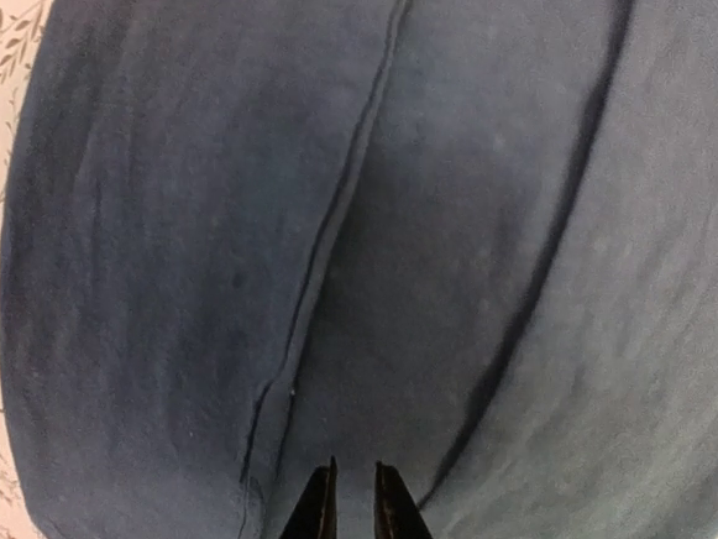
point [546, 516] observed depth = 0.097 m.
point [77, 449] observed depth = 0.129 m.
point [339, 45] observed depth = 0.083 m.
point [698, 355] observed depth = 0.083 m.
point [174, 257] observed depth = 0.097 m.
point [59, 490] observed depth = 0.139 m.
depth of point [298, 82] = 0.085 m.
